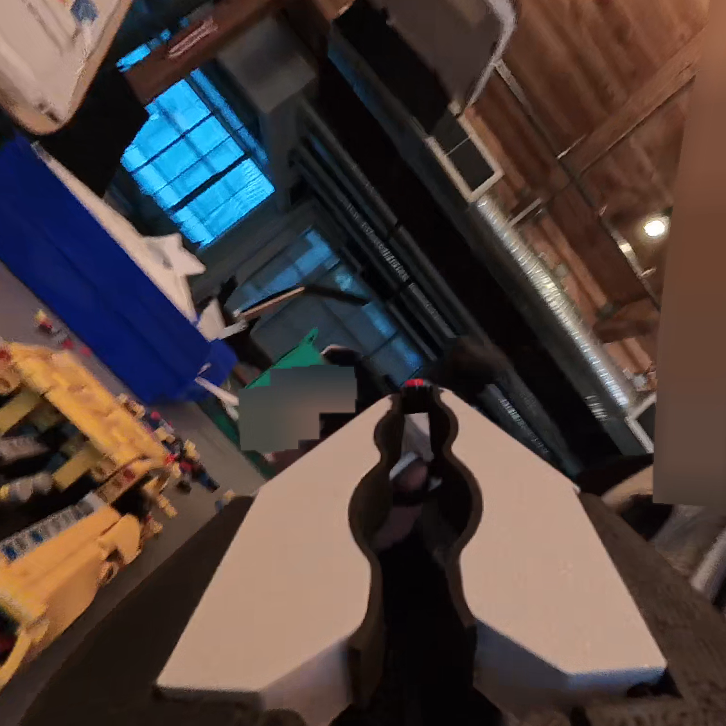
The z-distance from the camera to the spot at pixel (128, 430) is 25.6 cm.
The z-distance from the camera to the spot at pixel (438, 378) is 39.6 cm.
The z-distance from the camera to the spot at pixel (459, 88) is 92.2 cm.
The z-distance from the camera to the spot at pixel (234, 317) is 173.3 cm.
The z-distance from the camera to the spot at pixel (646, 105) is 270.9 cm.
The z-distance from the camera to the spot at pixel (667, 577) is 6.9 cm.
